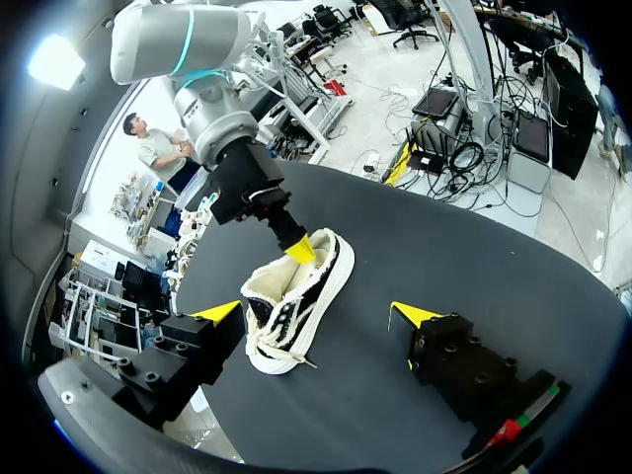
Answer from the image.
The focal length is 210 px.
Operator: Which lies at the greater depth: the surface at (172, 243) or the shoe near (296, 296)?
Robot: the surface at (172, 243)
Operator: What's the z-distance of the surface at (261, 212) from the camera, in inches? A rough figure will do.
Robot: about 10 inches
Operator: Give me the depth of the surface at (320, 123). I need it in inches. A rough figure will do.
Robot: about 65 inches
